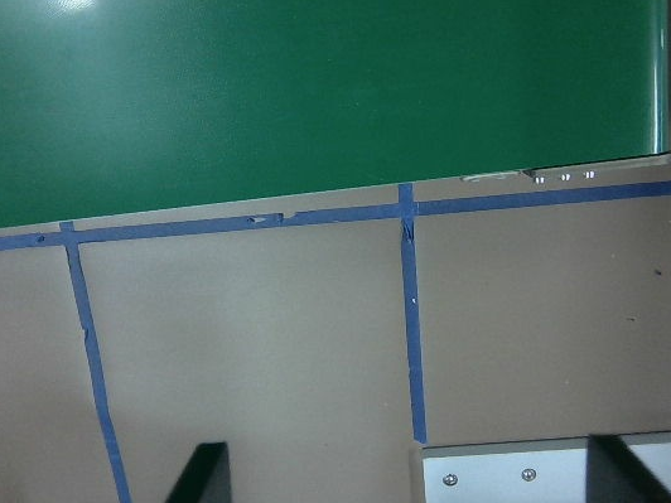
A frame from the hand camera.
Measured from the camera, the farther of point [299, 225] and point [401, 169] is point [299, 225].
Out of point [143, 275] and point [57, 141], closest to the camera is point [57, 141].
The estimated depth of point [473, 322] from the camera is 42.9 centimetres.
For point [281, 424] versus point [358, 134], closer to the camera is point [358, 134].
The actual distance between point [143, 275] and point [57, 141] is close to 12.6 centimetres.
